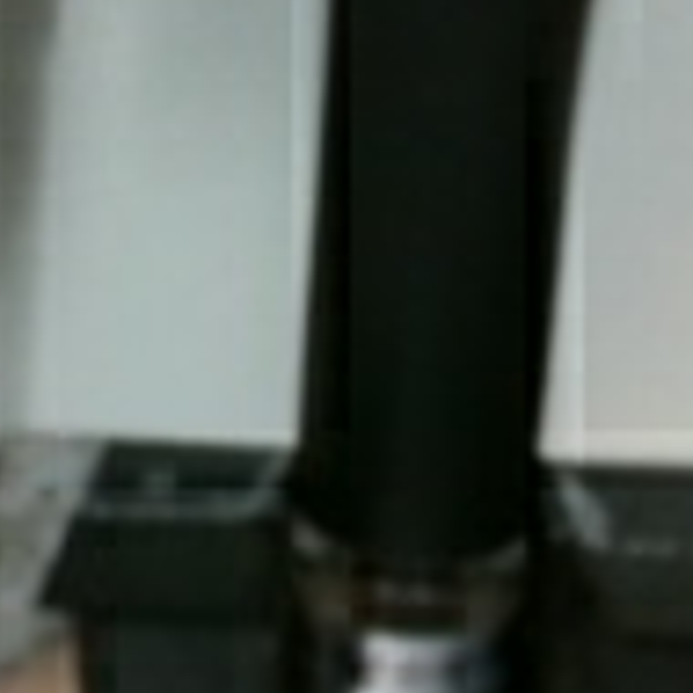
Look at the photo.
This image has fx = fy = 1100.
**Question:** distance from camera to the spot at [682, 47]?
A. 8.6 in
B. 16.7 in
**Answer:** A

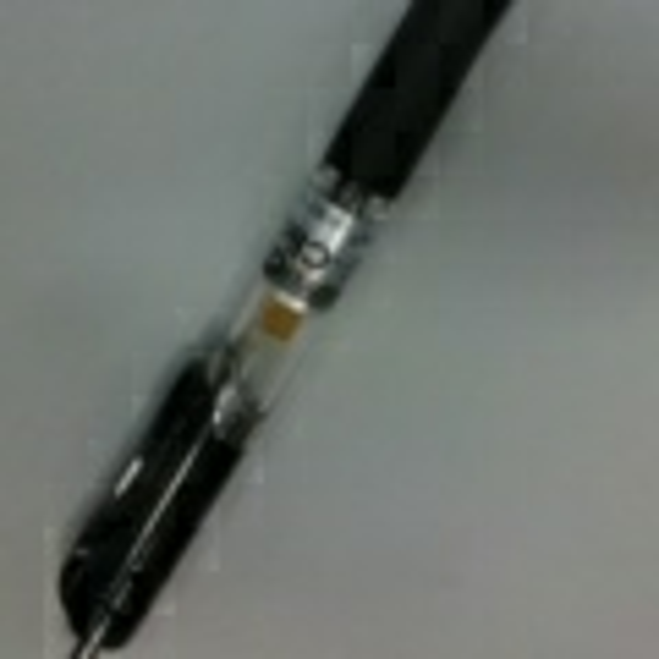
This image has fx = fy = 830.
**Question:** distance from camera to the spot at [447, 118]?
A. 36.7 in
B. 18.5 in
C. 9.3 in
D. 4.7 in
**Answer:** D

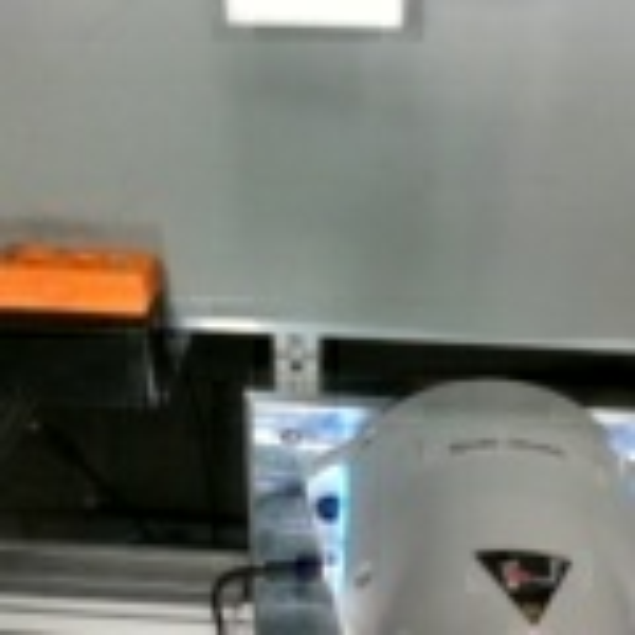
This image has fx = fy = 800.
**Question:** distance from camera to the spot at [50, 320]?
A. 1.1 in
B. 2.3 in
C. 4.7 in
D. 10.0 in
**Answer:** D

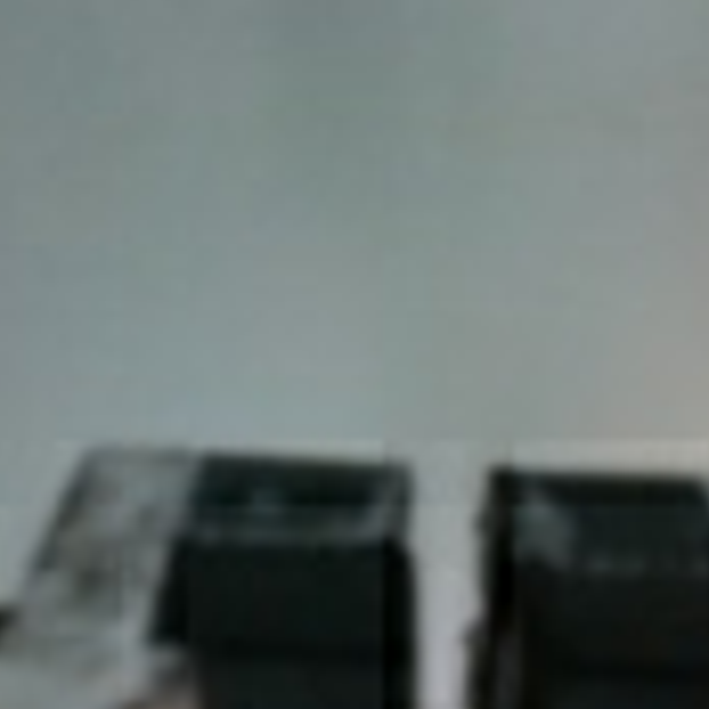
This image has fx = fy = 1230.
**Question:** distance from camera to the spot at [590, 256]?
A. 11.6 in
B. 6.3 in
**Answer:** A

